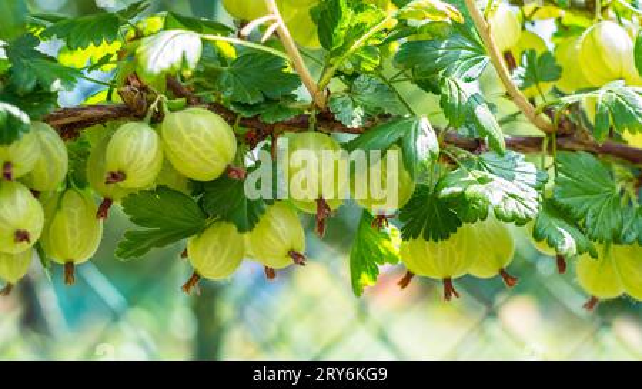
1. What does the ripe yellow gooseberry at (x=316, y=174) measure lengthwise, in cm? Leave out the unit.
2.8
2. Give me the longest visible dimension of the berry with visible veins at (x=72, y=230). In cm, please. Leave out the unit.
2.6
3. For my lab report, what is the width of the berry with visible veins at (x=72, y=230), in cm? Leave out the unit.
1.6
